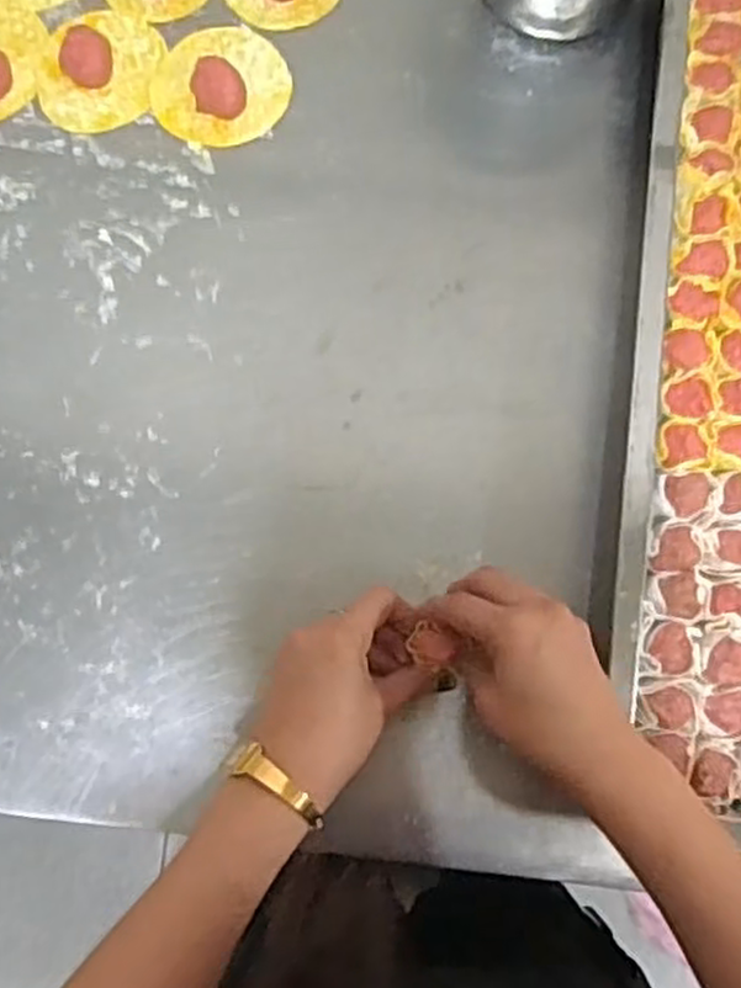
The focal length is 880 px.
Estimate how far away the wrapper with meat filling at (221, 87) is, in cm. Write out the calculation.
Edges: (150, 86), (293, 86)
Real size ≈ 9.2 cm
Size in the image = 293 − 150 = 143 px
Depth = focal length × real size / size in the image = 880 × 9.2 / 143 = 56.6 cm
